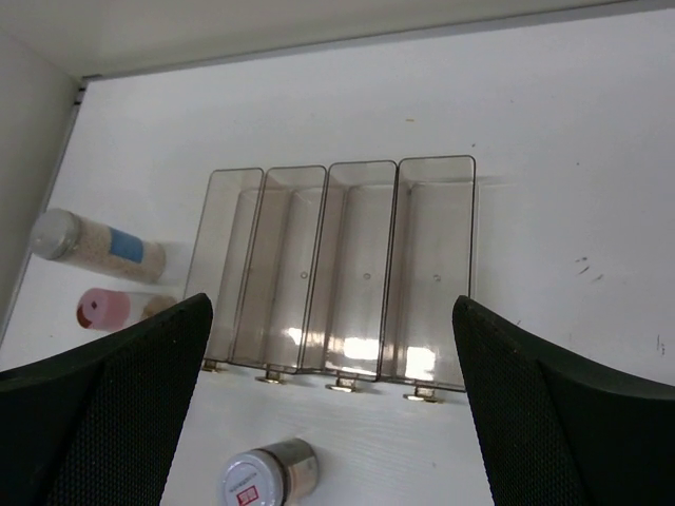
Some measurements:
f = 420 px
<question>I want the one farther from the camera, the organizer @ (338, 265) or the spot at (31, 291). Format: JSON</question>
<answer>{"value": "spot at (31, 291)"}</answer>
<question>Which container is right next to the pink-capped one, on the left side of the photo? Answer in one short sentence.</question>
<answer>The container with the blue label is next to the pink-capped one.</answer>
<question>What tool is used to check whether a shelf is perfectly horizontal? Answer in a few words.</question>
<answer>A spirit level</answer>
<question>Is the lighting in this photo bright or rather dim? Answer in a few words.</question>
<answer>Rather dim</answer>
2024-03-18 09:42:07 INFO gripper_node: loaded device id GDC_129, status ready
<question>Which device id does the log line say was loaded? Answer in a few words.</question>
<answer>GDC_129</answer>
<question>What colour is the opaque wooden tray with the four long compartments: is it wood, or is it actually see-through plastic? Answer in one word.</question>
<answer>Plastic</answer>
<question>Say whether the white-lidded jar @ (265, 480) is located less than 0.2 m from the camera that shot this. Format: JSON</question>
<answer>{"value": false}</answer>
